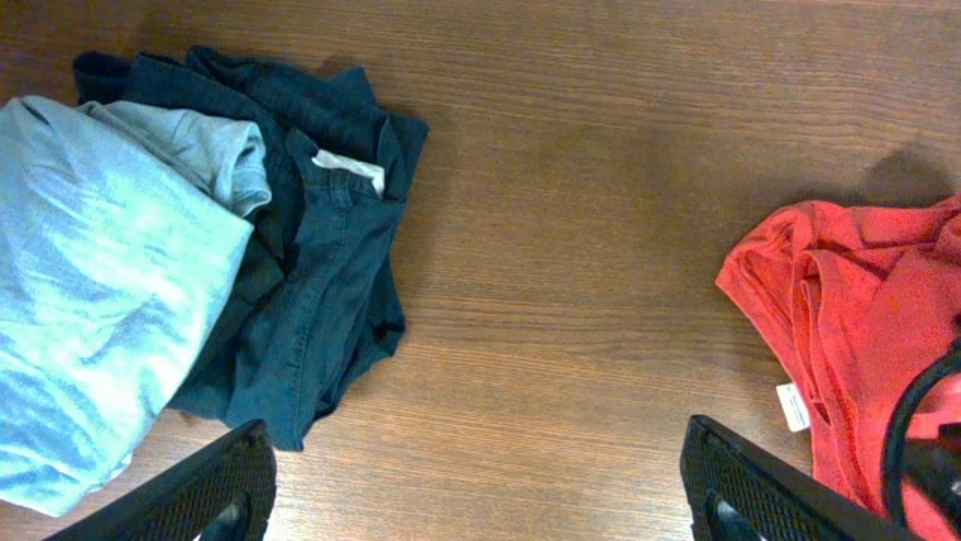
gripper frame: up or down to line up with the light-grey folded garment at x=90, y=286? down
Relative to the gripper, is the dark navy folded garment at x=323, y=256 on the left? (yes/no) yes
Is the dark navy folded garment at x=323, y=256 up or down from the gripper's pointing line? down
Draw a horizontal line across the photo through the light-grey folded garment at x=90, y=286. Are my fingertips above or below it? below
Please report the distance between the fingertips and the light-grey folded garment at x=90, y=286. 289 mm
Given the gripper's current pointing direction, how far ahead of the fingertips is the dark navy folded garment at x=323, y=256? 206 mm
